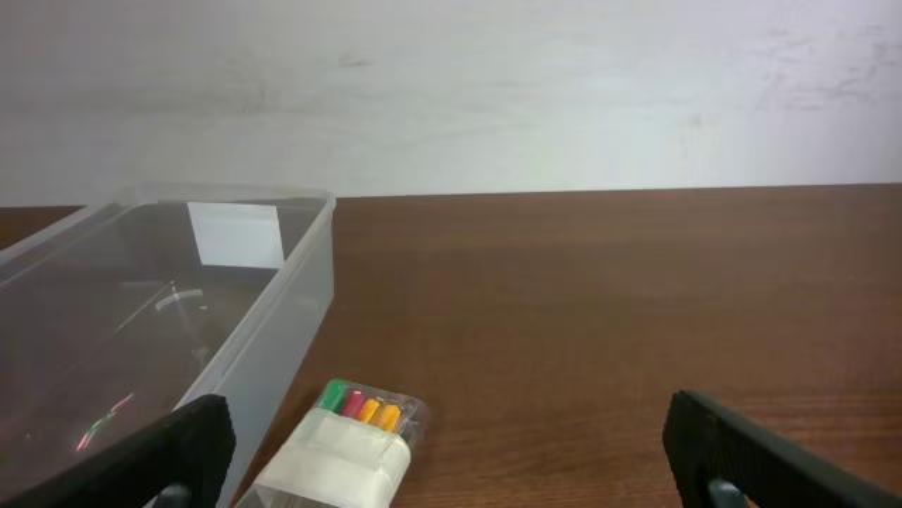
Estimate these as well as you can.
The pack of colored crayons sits 9.7 inches from the camera.
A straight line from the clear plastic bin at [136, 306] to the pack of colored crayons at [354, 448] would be 11.0 inches long.
